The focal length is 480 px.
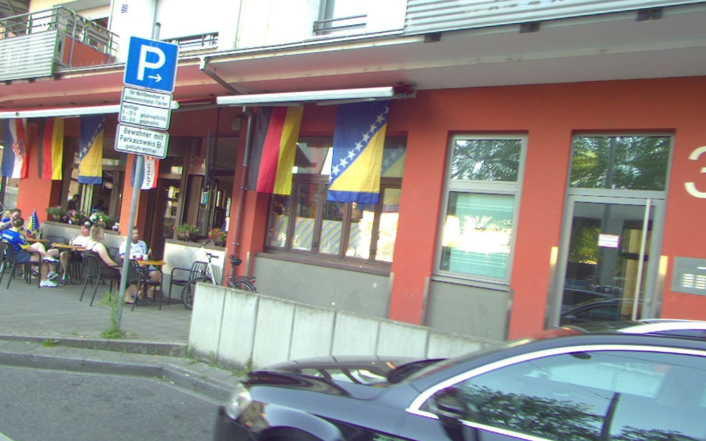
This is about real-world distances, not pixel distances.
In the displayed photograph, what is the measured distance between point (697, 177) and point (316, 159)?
30.7 feet

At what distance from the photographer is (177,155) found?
32.2ft

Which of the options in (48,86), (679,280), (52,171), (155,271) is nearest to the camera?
(679,280)

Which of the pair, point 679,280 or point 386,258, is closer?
point 679,280

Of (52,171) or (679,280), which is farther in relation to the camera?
(52,171)

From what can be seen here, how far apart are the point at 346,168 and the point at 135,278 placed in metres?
3.87

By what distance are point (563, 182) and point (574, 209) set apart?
0.37 metres

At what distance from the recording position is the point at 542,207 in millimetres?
6249

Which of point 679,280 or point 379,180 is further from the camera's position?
point 379,180

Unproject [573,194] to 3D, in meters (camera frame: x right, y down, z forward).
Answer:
(2.83, -0.32, 6.21)

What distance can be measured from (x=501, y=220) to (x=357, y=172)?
2215mm

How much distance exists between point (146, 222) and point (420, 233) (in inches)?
248

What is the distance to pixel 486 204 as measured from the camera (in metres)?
6.77

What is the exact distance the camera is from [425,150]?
7.08m

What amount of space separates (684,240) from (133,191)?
9.74 meters

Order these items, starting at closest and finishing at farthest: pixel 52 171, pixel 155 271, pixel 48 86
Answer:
pixel 155 271 < pixel 48 86 < pixel 52 171

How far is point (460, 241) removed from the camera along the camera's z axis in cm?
688

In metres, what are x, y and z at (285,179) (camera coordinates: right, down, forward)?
(-1.14, -0.66, 8.07)

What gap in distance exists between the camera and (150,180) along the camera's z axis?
9.49 m

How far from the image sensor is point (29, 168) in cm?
1218

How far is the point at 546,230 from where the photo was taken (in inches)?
243

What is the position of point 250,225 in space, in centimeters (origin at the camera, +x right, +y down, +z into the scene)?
(-182, 9, 840)

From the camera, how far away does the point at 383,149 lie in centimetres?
719
